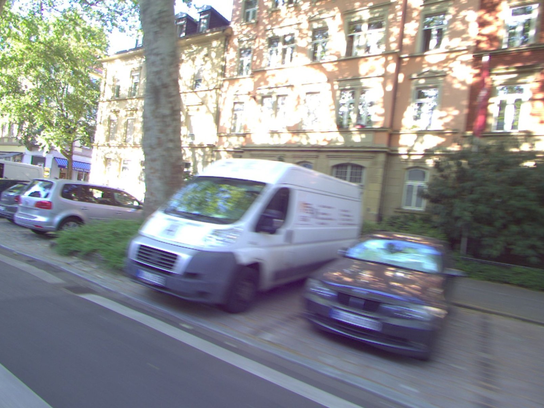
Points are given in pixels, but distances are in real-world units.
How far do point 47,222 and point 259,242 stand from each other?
6.80 m

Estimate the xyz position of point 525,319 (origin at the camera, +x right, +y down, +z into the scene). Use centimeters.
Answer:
(507, 222, 648)

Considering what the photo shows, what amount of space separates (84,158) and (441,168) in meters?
41.2

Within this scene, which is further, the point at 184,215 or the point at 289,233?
the point at 289,233

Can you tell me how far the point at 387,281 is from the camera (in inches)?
166

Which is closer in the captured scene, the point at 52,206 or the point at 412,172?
the point at 52,206

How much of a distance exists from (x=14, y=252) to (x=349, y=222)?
7.75 m

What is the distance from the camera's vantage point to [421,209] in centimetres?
1531

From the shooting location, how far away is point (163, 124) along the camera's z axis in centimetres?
799

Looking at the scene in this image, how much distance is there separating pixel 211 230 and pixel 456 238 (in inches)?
506

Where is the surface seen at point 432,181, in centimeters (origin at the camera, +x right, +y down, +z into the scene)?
(682, -92, 1404)

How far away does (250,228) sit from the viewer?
4.98 m

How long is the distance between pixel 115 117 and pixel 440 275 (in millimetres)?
29944

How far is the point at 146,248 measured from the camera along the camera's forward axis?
4.89 m

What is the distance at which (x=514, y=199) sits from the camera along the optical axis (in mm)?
10105

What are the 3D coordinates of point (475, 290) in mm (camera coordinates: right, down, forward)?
(5528, 2264, 8862)

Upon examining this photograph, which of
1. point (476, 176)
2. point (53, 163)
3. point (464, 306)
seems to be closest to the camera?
point (464, 306)

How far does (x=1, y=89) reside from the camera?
87.2 feet

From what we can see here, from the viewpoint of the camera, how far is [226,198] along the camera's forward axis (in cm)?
697

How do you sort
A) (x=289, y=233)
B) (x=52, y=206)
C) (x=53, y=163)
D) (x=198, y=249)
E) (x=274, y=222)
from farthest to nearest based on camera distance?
(x=53, y=163) → (x=52, y=206) → (x=289, y=233) → (x=274, y=222) → (x=198, y=249)

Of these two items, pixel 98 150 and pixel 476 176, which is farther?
pixel 98 150

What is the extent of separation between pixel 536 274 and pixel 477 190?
2.96m

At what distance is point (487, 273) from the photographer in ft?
34.4
